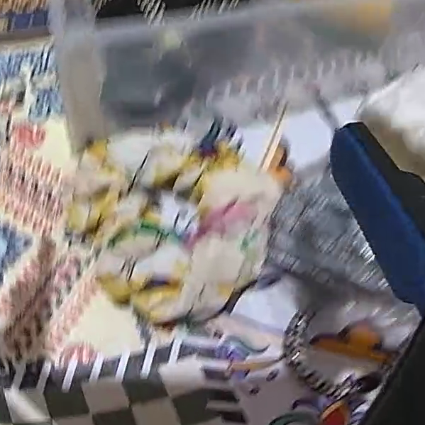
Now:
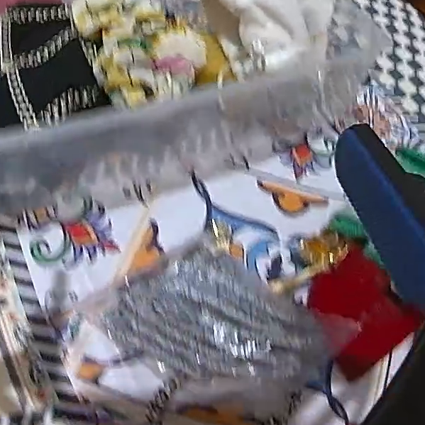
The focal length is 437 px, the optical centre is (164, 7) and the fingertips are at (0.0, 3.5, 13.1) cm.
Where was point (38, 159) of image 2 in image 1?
[169, 66]
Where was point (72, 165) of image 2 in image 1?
[202, 78]
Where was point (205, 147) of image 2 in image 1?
[325, 72]
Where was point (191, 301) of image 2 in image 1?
[341, 214]
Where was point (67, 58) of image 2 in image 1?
out of view
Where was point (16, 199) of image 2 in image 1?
[143, 111]
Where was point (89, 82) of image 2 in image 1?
out of view
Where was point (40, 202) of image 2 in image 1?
[167, 116]
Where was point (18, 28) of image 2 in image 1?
out of view
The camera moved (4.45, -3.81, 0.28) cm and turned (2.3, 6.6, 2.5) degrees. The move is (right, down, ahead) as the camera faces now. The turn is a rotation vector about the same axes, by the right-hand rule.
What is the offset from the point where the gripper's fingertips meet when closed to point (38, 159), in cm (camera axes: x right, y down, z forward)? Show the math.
Match in image 1: (169, 66)
Lens distortion: too large to triangulate
Estimated depth: about 16.7 cm
Right of the camera: about -5.2 cm
Down from the camera: about 6.3 cm
Offset = (right, down, depth) - fingertips = (-5.2, 6.3, 16.7) - (0.0, 3.5, 13.1) = (-5.2, 2.8, 3.6) cm
Between the fingers? no
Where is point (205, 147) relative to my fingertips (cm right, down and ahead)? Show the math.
Match in image 1: (325, 72)
Lens distortion: too large to triangulate
Estimated depth: about 21.8 cm
Right of the camera: about 2.1 cm
Down from the camera: about 7.3 cm
Offset = (right, down, depth) - fingertips = (2.1, 7.3, 21.8) - (0.0, 3.5, 13.1) = (2.1, 3.8, 8.7) cm
Between the fingers? no
